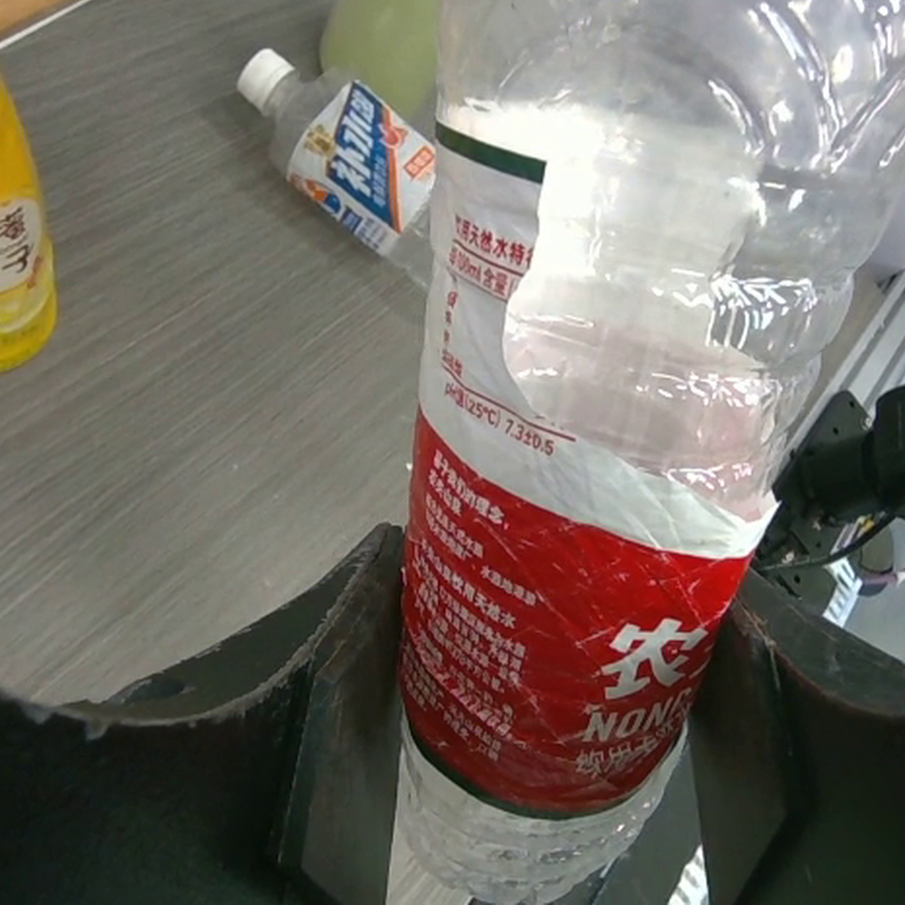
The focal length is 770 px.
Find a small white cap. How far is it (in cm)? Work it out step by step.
Location: (269, 67)
Edge pixels: (249, 100), (277, 54)
Size in pixels = sqrt((277 - 249)**2 + (100 - 54)**2) = 54 px
Real size ~ 3.0 cm
Distance from the camera = focal length * real size / size in pixels = 770 * 3.0 / 54 = 42.8 cm
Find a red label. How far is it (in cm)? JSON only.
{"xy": [563, 637], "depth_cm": 9.0}
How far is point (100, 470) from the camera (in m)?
0.362
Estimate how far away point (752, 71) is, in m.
0.067
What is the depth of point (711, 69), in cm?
6.7
